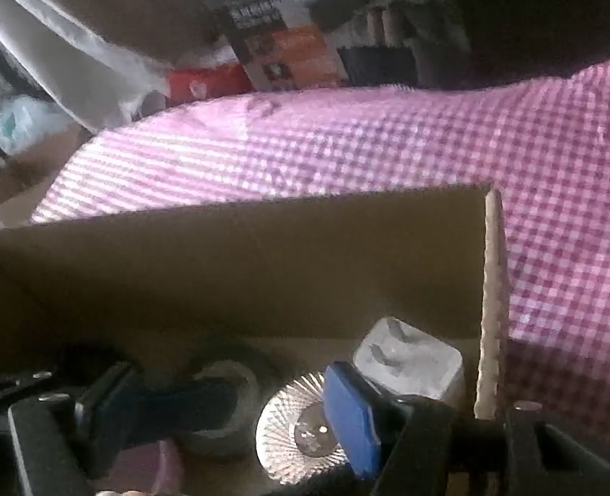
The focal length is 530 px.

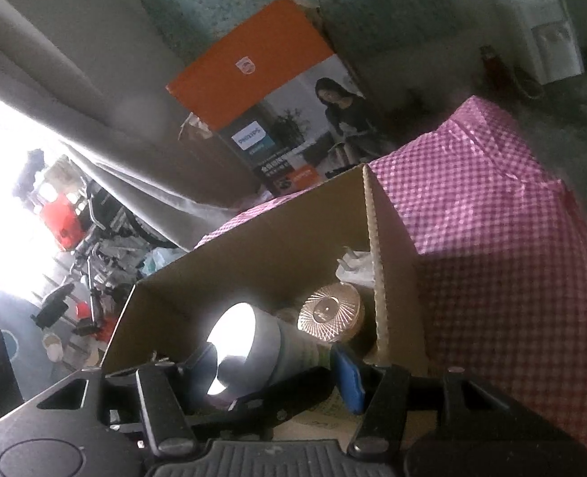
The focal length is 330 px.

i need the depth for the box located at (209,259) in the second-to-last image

approx. 24 cm

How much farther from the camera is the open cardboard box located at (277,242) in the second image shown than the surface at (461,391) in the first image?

9 cm

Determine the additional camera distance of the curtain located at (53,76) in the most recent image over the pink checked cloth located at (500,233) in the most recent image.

approx. 68 cm

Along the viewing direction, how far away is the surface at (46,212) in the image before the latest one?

approx. 46 cm

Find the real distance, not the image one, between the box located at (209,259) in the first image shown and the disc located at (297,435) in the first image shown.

approx. 9 cm

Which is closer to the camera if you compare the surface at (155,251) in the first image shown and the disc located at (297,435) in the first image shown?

the disc located at (297,435) in the first image shown

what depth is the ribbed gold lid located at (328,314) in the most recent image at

approx. 25 cm

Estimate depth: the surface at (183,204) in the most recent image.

approx. 129 cm

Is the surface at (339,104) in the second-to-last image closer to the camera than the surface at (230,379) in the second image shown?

no

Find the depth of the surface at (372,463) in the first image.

approx. 9 cm

